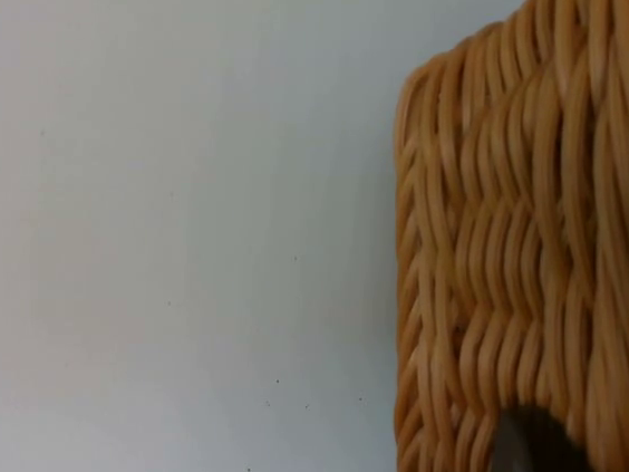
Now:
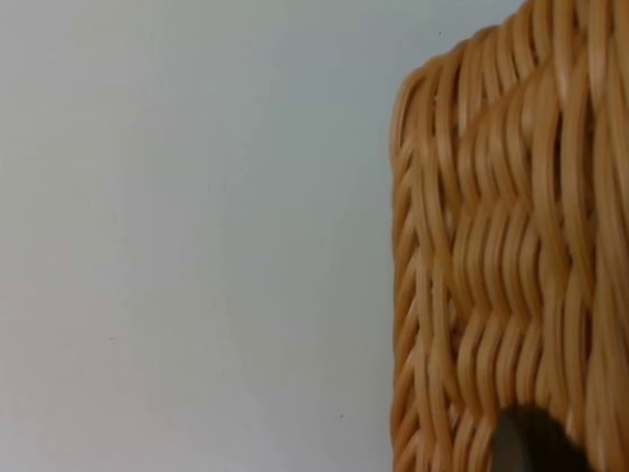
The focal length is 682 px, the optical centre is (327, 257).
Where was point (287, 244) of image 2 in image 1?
[245, 51]
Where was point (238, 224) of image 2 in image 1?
[190, 16]
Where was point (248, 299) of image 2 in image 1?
[197, 109]
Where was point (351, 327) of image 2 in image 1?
[310, 158]
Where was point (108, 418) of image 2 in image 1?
[29, 226]
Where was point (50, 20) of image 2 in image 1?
out of view
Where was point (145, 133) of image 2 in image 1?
out of view
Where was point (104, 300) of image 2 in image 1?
[25, 83]
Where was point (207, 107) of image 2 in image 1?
out of view
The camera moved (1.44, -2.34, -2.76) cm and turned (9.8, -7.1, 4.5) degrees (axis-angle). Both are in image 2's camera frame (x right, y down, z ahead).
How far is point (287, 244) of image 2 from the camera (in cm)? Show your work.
Same point in image 1: (245, 51)
Lens distortion: small
Corrected for the turn = (245, 51) rotated by (-9.8, 7.1, -4.5) degrees = (321, 178)
Parallax in y = 178 - 244 = -66 px
Pixels from centre = 178 - 257 = -79 px
Depth = (focal length * move down - pixels from centre * move ahead) / parallax = (682 * (-2.34) - (-79) * (-2.76)) / (-66) = (-1595.88 - 218.04) / (-66) = -1813.92 / (-66) = 27.5 cm
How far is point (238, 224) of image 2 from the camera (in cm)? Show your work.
Same point in image 1: (190, 16)
Lens distortion: small
Corrected for the turn = (190, 16) rotated by (-9.8, 7.1, -4.5) degrees = (267, 151)
Parallax in y = 151 - 224 = -73 px
Pixels from centre = 151 - 257 = -106 px
Depth = (focal length * move down - pixels from centre * move ahead) / parallax = (682 * (-2.34) - (-106) * (-2.76)) / (-73) = (-1595.88 - 292.56) / (-73) = -1888.44 / (-73) = 25.9 cm
